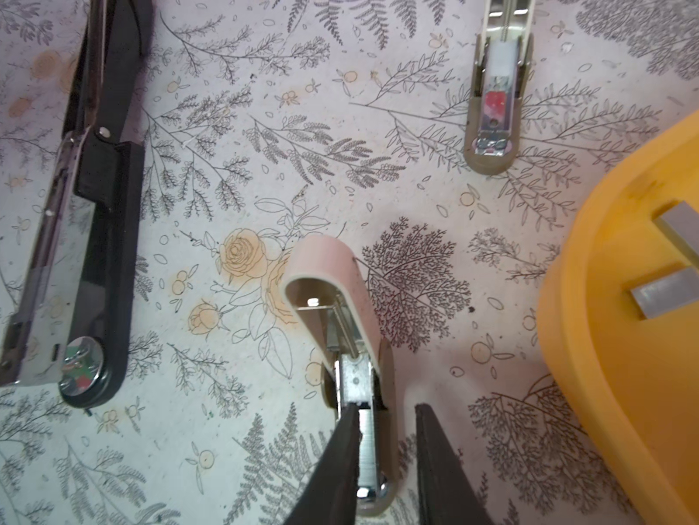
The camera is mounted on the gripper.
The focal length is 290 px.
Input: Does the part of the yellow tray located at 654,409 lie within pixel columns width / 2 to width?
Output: yes
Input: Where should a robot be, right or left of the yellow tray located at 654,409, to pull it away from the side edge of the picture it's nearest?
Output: left
